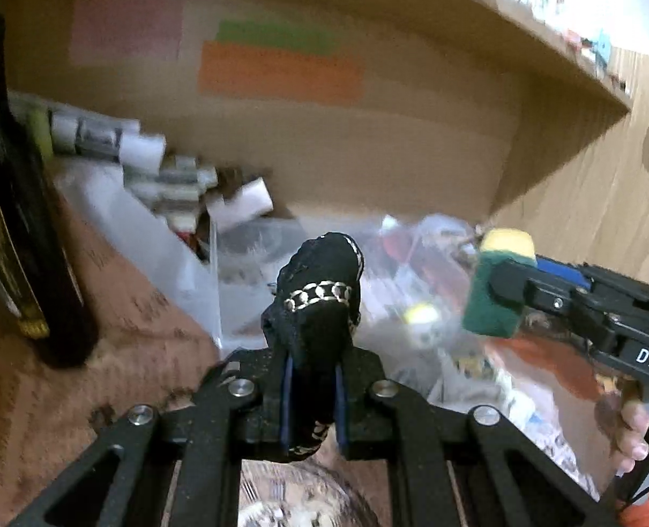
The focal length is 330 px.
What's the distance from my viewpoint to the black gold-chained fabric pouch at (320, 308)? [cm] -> Estimated at 9.7 cm.
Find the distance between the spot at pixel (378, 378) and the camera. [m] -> It's roughly 0.088 m from the lens.
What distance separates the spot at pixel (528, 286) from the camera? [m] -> Looks like 0.142 m.
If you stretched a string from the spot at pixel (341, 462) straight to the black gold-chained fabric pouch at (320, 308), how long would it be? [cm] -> Around 18.0 cm, point to point.
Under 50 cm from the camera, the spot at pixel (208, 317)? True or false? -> True.
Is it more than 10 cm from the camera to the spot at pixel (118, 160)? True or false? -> True.
